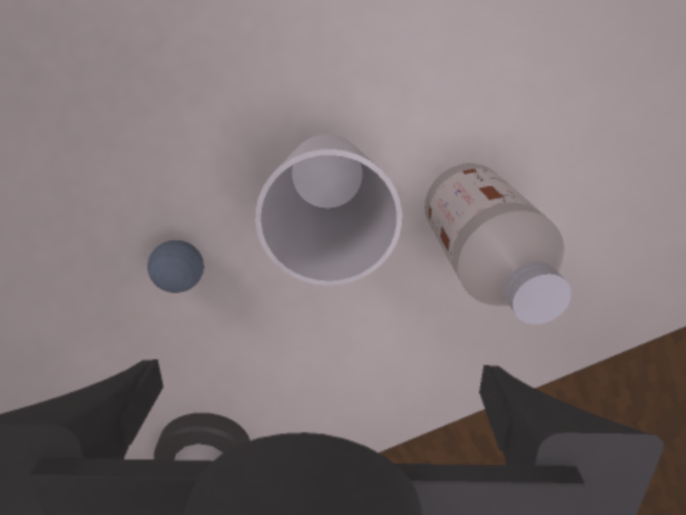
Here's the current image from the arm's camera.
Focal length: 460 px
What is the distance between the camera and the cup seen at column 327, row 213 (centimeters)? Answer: 34.0
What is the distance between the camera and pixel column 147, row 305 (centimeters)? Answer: 38.4
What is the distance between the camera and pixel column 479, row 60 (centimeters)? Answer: 30.8
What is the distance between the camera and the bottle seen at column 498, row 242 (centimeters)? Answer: 24.9
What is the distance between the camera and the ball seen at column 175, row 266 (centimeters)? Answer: 32.7
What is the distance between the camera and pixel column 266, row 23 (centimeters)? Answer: 29.3
